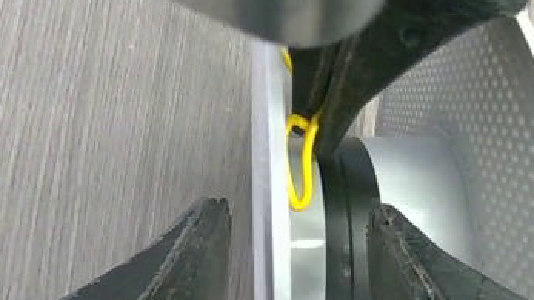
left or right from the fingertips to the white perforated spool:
Right
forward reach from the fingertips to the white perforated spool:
1.9 in
